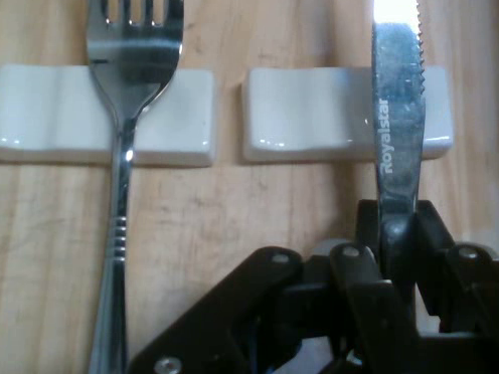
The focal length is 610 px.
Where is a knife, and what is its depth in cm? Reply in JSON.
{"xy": [398, 101], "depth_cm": 18.1}
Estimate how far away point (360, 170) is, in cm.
22.8
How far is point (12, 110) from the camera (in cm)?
20.5
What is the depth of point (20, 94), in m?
0.206
